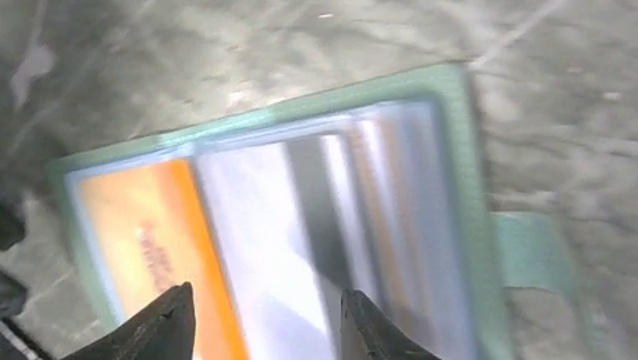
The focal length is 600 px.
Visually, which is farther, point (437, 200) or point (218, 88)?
point (218, 88)

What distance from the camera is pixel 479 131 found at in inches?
6.37

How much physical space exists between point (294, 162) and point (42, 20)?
11.3cm

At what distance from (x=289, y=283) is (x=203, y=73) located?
0.238 ft

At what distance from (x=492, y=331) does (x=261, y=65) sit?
0.342 ft

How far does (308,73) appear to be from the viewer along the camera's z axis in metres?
0.178

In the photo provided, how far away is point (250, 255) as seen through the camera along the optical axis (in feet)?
0.624

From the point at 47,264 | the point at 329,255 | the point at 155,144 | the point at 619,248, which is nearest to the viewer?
the point at 619,248

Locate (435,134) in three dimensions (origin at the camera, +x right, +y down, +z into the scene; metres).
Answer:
(0.031, -0.012, 0.167)

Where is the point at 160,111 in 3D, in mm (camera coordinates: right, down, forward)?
(-54, -23, 205)

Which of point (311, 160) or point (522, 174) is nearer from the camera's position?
point (522, 174)

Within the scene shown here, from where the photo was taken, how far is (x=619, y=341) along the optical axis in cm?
16.0

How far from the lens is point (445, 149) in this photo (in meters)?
0.167

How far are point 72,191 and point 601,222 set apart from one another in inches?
7.36

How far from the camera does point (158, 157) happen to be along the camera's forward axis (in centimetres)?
20.8

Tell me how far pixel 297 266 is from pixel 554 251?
7.4 centimetres

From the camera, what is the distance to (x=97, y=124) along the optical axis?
0.219 m

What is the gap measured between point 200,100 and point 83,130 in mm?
56

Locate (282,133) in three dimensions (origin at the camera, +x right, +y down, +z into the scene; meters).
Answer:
(-0.012, -0.014, 0.186)

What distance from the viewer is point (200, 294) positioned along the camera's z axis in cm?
20.6

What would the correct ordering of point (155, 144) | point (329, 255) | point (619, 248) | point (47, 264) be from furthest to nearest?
1. point (47, 264)
2. point (155, 144)
3. point (329, 255)
4. point (619, 248)

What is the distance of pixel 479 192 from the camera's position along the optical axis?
0.543ft

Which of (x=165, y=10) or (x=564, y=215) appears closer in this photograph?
(x=564, y=215)
